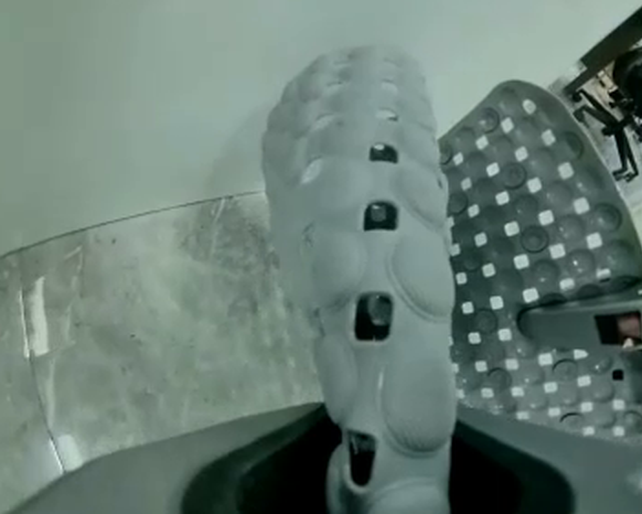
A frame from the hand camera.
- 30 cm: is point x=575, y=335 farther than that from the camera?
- no
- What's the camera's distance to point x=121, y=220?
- 31.8 cm
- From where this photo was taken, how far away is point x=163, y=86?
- 20.0 cm
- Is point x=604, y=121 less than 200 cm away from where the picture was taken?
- yes
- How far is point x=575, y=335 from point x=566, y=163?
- 12.0 cm
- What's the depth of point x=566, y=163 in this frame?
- 14.1 cm
